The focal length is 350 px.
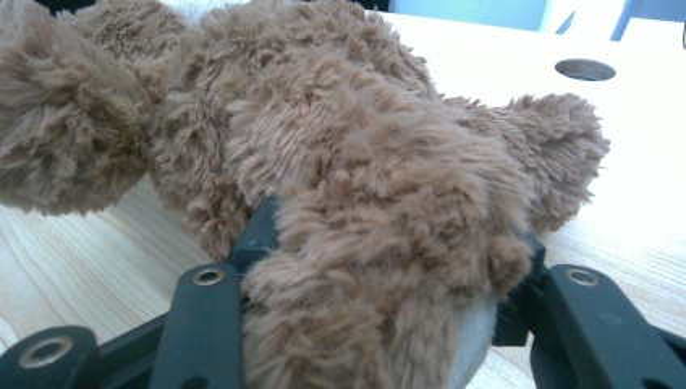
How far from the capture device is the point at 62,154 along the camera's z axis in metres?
0.12

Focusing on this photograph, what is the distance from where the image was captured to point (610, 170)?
0.23m

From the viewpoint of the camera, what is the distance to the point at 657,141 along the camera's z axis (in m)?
0.25

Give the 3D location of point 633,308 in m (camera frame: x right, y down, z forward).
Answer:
(0.050, 0.020, 0.060)

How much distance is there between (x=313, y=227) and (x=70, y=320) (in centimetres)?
17.4

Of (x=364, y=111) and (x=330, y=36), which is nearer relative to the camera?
(x=364, y=111)

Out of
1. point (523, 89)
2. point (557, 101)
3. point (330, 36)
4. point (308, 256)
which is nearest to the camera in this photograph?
point (308, 256)

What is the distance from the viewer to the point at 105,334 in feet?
0.55

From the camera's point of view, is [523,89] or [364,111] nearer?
[364,111]

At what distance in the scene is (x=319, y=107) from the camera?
0.09 m

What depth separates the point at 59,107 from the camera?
0.12m

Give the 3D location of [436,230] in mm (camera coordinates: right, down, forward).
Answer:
(18, 7, 68)

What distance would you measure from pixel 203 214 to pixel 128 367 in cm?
6.9

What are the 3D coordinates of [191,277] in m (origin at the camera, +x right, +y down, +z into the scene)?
(-0.030, 0.017, 0.070)

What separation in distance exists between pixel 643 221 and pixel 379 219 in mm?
204

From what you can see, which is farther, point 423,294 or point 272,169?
point 272,169

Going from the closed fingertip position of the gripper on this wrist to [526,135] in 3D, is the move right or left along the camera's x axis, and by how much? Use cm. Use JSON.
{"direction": "right", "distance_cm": 7.8}

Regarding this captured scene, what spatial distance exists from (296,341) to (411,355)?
0.067ft

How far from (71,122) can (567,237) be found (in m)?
0.23

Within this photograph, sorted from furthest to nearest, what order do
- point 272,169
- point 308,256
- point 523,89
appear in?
point 523,89 > point 272,169 > point 308,256

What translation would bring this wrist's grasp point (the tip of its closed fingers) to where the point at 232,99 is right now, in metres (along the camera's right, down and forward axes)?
(-0.045, -0.038, 0.004)

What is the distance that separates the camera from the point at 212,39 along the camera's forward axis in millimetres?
132

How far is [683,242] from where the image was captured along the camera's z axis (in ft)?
0.60

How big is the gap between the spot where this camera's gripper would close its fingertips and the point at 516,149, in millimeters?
92

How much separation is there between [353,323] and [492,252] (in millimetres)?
31

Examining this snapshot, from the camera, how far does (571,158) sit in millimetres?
162

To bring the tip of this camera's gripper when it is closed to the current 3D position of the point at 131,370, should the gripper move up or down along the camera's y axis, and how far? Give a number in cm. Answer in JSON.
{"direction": "down", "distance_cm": 2.2}
